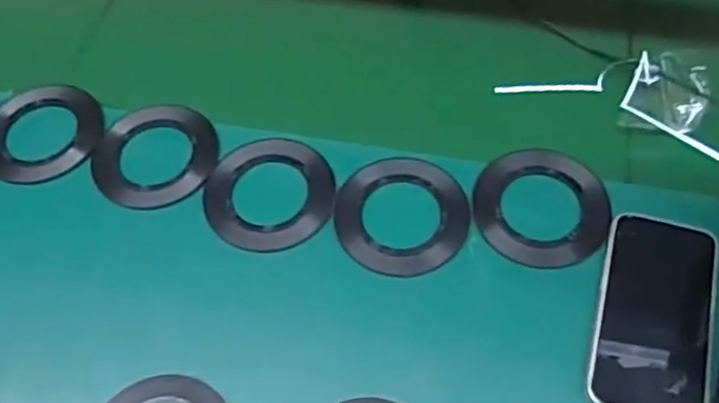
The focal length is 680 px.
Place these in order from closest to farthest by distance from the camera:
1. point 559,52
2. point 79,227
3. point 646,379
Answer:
point 646,379, point 79,227, point 559,52

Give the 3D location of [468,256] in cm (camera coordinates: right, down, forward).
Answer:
(8.0, 4.0, 49.4)

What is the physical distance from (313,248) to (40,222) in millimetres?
213

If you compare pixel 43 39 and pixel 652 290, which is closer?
pixel 652 290

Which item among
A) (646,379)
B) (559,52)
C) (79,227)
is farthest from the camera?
(559,52)

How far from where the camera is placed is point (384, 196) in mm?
521

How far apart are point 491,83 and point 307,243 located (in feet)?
0.73

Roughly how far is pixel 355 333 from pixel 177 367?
0.12 metres

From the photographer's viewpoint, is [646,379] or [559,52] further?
[559,52]

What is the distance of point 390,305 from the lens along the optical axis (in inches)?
19.07

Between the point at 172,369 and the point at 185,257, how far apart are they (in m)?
0.08

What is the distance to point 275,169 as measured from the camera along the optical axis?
536 millimetres

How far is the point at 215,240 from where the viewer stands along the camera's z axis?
0.51 meters

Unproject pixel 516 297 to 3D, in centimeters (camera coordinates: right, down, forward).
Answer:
(11.0, 6.7, 47.3)

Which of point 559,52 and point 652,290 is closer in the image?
point 652,290

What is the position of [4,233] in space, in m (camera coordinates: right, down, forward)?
(-0.272, 0.024, 0.521)

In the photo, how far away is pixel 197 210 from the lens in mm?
522

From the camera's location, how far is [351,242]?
1.657ft

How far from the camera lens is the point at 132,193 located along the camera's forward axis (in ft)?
1.75

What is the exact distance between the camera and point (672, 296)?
1.495 feet

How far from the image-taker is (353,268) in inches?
19.54

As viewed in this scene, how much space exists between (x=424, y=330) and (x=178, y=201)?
0.22 m

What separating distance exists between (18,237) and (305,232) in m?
0.22
